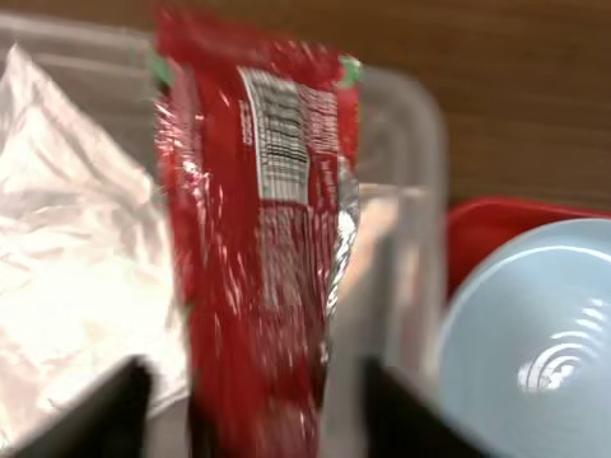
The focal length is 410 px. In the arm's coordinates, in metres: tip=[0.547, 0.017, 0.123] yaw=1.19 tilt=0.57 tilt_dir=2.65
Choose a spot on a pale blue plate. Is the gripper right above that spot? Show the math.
Pale blue plate: at (551, 342)
Spot straight below the gripper: (236, 320)
Offset right in the picture: about 0.180 m
Offset up in the picture: about -0.013 m
Picture right, in the arm's axes = (cos(yaw), sin(yaw)) = (cos(1.19), sin(1.19)) = (0.372, 0.928)
Picture up, in the arm's axes = (-sin(yaw), cos(yaw)) = (-0.928, 0.372)
Move = offset right * picture right + offset up * picture up = 0.180 * (0.372, 0.928) + (-0.013) * (-0.928, 0.372) = (0.079, 0.162) m
New position = tip + move = (0.547, 0.017) + (0.079, 0.162) = (0.626, 0.179) m
Distance to move = sqrt(0.079^2 + 0.162^2) = 0.180 m
Lined up (within 0.02 m)? 0.180 >= 0.02, so no
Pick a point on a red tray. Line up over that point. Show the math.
Red tray: at (489, 220)
Spot straight below the gripper: (236, 320)
Offset right in the picture: about 0.141 m
Offset up in the picture: about 0.056 m
Picture right, in the arm's axes = (cos(yaw), sin(yaw)) = (cos(1.19), sin(1.19)) = (0.372, 0.928)
Picture up, in the arm's axes = (-sin(yaw), cos(yaw)) = (-0.928, 0.372)
Move = offset right * picture right + offset up * picture up = 0.141 * (0.372, 0.928) + 0.056 * (-0.928, 0.372) = (0.000, 0.152) m
New position = tip + move = (0.547, 0.017) + (0.000, 0.152) = (0.547, 0.169) m
Distance to move = sqrt(0.000^2 + 0.152^2) = 0.152 m
Lined up before moving (within 0.02 m)? 0.152 >= 0.02, so no
